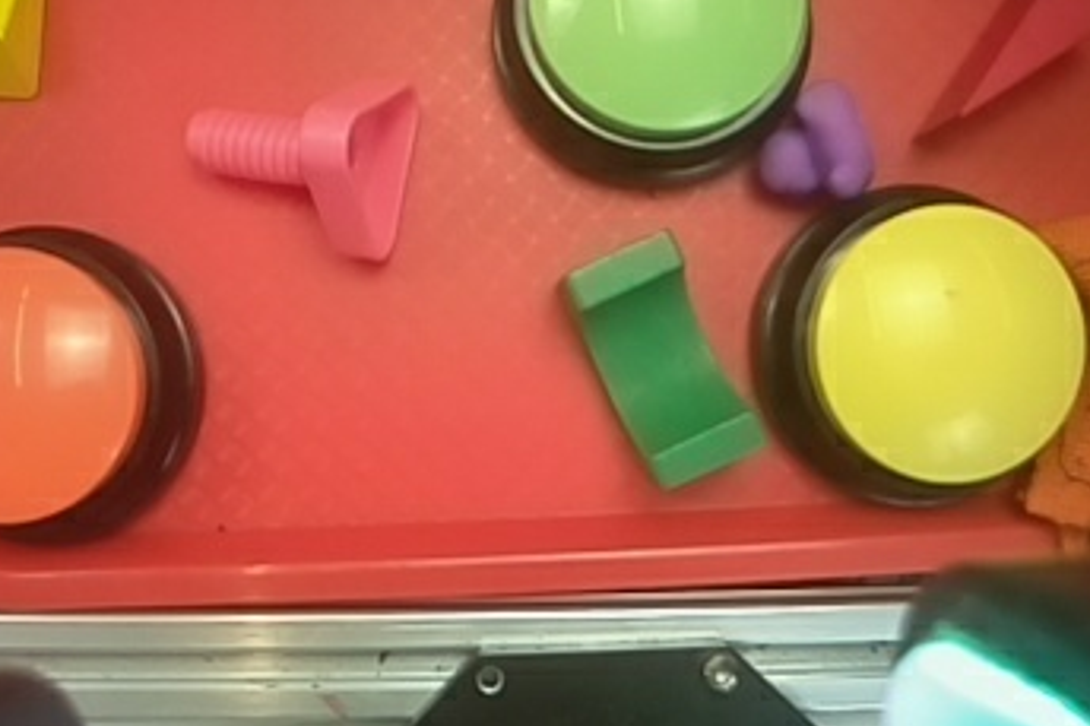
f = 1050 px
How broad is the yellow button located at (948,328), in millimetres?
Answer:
70 millimetres or so.
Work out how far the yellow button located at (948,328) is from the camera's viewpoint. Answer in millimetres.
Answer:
I'd estimate 264 millimetres.
